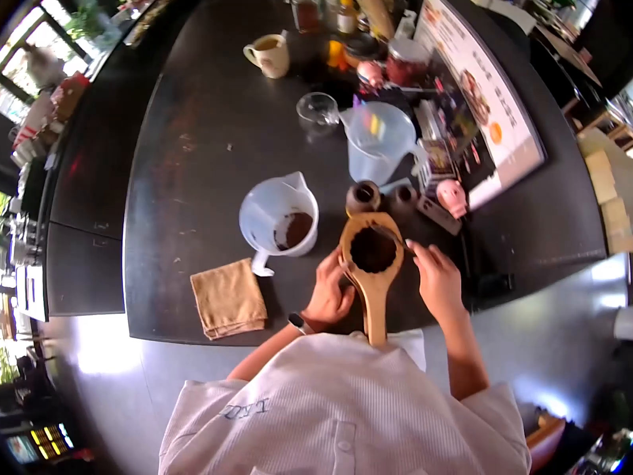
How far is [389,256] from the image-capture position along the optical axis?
0.39 metres

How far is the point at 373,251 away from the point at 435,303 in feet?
0.43

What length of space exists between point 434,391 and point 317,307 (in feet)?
0.82

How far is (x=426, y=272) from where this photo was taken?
0.33 meters

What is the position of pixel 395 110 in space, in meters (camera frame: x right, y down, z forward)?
(0.137, -0.222, 0.370)

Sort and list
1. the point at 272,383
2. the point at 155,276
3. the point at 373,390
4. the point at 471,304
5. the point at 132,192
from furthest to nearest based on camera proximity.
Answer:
the point at 132,192, the point at 155,276, the point at 471,304, the point at 272,383, the point at 373,390

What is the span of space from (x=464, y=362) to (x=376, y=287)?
7.85 inches

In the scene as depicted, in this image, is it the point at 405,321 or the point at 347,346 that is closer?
the point at 347,346

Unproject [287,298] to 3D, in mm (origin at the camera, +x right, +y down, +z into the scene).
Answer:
(-60, 125, 486)

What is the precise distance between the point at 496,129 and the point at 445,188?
161mm

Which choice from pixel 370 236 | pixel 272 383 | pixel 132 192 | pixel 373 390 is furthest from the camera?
pixel 132 192

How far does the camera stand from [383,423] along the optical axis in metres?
0.20

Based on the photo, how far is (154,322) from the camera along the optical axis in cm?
49.4

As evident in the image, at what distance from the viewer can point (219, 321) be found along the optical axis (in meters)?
0.47

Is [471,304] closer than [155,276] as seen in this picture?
Yes

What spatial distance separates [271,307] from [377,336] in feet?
0.74

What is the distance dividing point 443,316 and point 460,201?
0.729ft

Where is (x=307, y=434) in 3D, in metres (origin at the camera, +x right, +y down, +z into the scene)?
(-0.010, 0.196, 0.185)

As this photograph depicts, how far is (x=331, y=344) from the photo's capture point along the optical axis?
0.36 metres

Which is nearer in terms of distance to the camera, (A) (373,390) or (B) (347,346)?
(A) (373,390)

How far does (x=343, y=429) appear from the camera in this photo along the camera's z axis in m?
0.19

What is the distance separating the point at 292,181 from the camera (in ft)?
1.20

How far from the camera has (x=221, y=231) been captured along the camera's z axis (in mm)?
549
